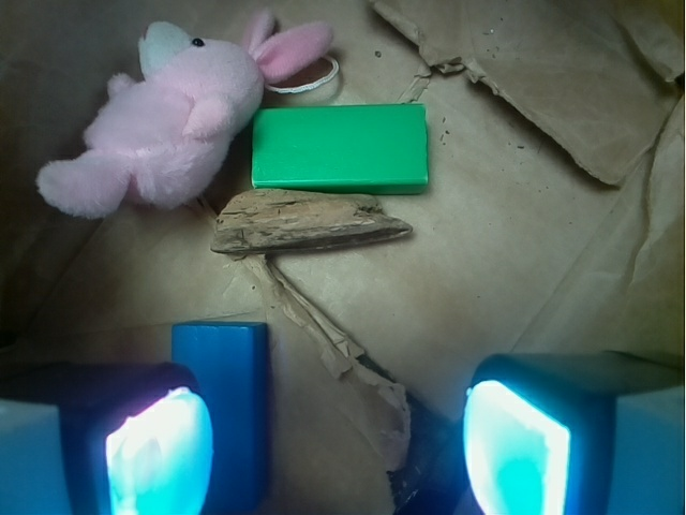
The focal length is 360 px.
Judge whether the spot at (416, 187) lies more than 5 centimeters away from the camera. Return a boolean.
True
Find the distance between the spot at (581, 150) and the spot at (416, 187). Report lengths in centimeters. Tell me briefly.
My estimate is 6.3 centimeters.
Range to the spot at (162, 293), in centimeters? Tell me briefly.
Maybe 14.1 centimeters.
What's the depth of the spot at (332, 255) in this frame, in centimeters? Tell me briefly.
Roughly 13.8 centimeters from the viewpoint.
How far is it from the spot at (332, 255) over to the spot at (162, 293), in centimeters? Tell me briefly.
Around 7.0 centimeters, point to point.
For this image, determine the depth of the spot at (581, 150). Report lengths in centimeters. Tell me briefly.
It's about 12.3 centimeters away.
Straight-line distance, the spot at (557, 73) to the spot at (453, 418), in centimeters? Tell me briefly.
Roughly 14.1 centimeters.
